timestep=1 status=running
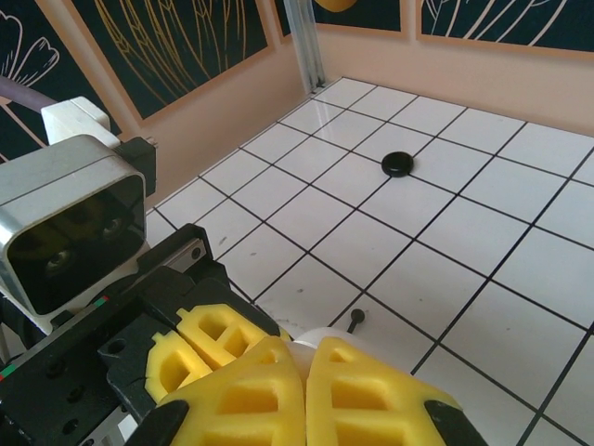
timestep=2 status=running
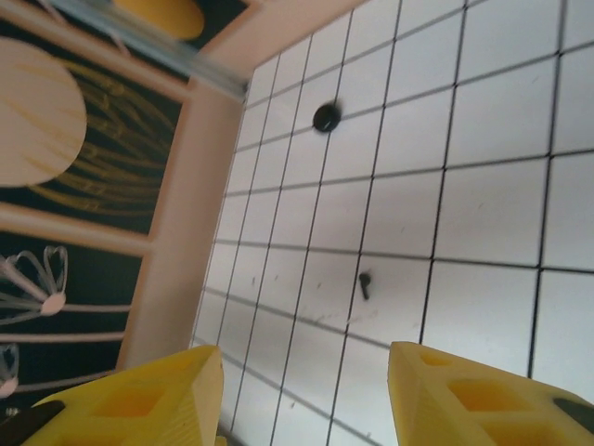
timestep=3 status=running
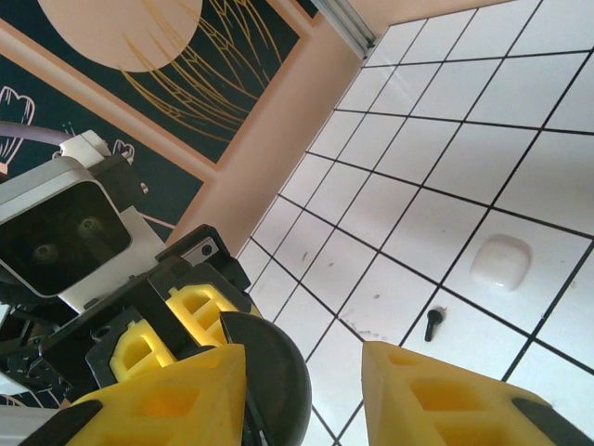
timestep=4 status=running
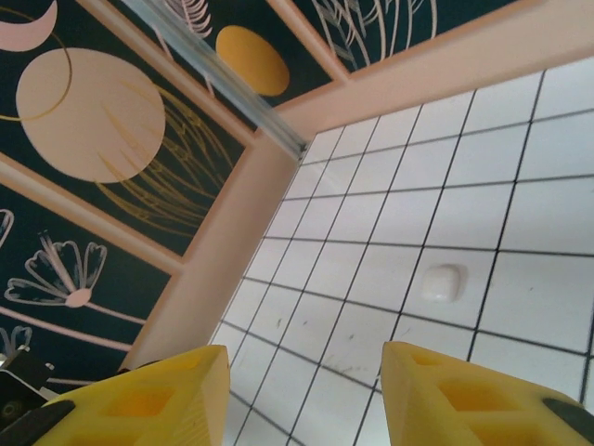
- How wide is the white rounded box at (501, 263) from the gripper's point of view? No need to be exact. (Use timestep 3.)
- 5 centimetres
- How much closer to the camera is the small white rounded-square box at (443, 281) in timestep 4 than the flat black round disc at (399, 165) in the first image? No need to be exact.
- 10 centimetres
